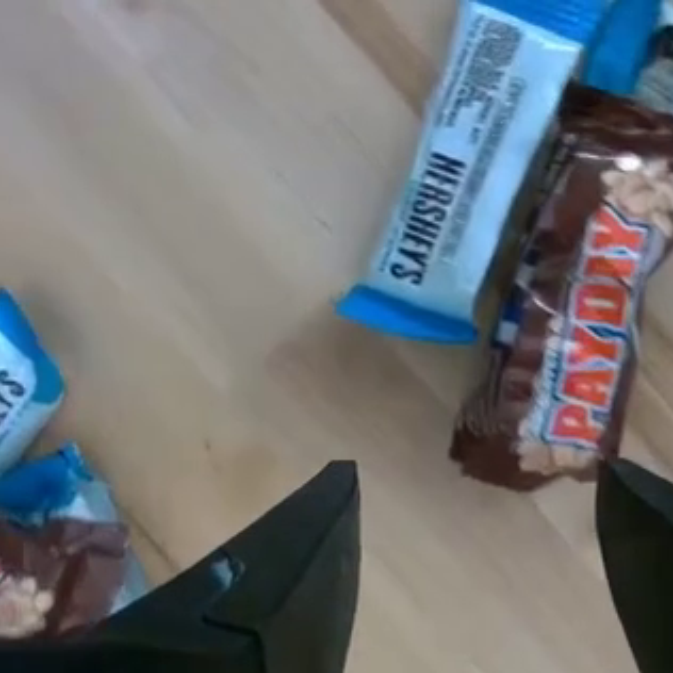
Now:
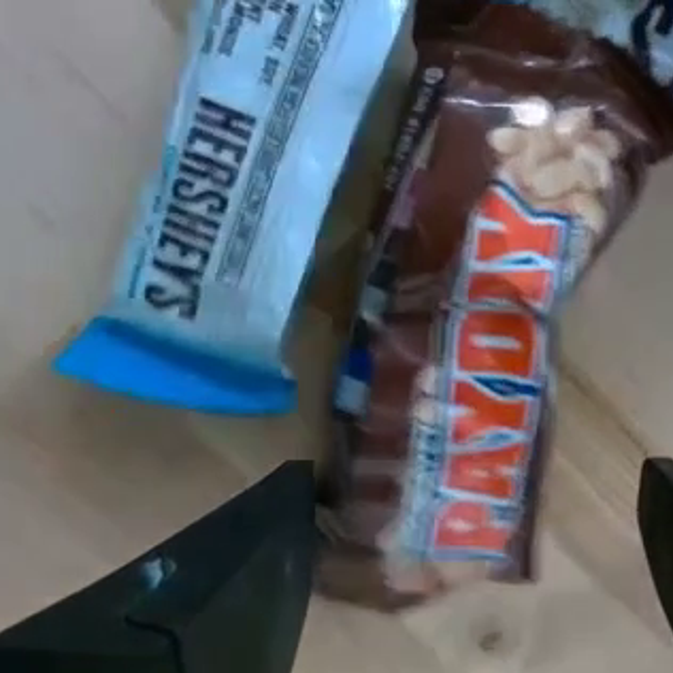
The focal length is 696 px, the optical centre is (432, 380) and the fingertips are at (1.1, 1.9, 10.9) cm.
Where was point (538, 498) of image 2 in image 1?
[627, 404]
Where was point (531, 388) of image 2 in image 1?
[621, 334]
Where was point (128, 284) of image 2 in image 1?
[380, 263]
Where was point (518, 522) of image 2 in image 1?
[607, 425]
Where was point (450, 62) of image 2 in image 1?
[580, 131]
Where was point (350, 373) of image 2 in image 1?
[505, 319]
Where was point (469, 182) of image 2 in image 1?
[588, 203]
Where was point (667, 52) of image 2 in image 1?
out of view
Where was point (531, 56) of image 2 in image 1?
[631, 128]
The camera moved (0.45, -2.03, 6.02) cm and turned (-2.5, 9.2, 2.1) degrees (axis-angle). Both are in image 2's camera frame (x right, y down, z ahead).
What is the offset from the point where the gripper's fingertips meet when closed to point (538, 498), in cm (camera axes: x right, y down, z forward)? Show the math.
Same point in image 1: (627, 404)
Lens distortion: small
Corrected for the turn = (627, 404) rotated by (2.5, -9.2, -2.1) degrees = (511, 368)
Disparity in y = 368 - 498 = -130 px
Pixels from centre = 368 - 380 = -12 px
Depth = (focal length × move down - pixels from centre × move ahead) / disparity = (696 × (-2.03) - (-12) × 6.02) / (-130) = (-1412.88 - (-72.24)) / (-130) = -1340.64 / (-130) = 10.3 cm
Right of the camera = (x - centre x) × depth / focal length = (538 - 432) × 10.3 / 696 = 1.6 cm
Down from the camera = (y - centre y) × depth / focal length = (498 - 380) × 10.3 / 696 = 1.7 cm
From the fingertips = (right, down, depth) - fingertips = (1.6, 1.7, 10.3) - (1.1, 1.9, 10.9) = (0.5, -0.2, -0.6) cm
Between the fingers? yes
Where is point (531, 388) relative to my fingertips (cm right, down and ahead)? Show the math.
Same point in image 1: (621, 334)
Lens distortion: small
Corrected for the turn = (621, 334) rotated by (2.5, -9.2, -2.1) degrees = (503, 300)
Disparity in y = 300 - 388 = -88 px
Pixels from centre = 300 - 380 = -80 px
Depth = (focal length × move down - pixels from centre × move ahead) / disparity = (696 × (-2.03) - (-80) × 6.02) / (-88) = (-1412.88 - (-481.6)) / (-88) = -931.28 / (-88) = 10.6 cm
Right of the camera = (x - centre x) × depth / focal length = (531 - 432) × 10.6 / 696 = 1.5 cm
Down from the camera = (y - centre y) × depth / focal length = (388 - 380) × 10.6 / 696 = 0.1 cm
From the fingertips = (right, down, depth) - fingertips = (1.5, 0.1, 10.6) - (1.1, 1.9, 10.9) = (0.4, -1.8, -0.3) cm
Between the fingers? maybe
